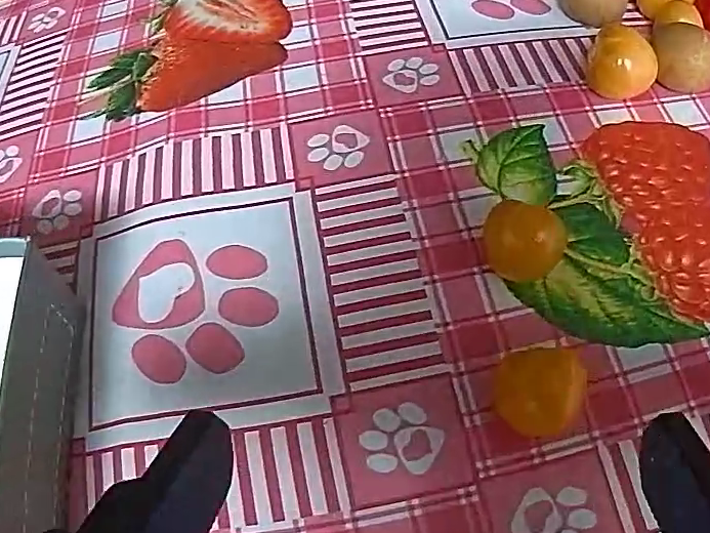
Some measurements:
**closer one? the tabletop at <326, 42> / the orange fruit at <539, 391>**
Comparing the tabletop at <326, 42> with the orange fruit at <539, 391>, the nearer to the camera is the orange fruit.

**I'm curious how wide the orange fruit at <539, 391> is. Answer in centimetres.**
Width-wise, the orange fruit at <539, 391> comes in at 2.1 centimetres.

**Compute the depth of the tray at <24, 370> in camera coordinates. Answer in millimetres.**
Seen from the camera, the tray at <24, 370> lies at a depth of 119 millimetres.

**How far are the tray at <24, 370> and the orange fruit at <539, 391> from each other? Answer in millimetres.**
The real-world distance between the tray at <24, 370> and the orange fruit at <539, 391> is approximately 116 millimetres.

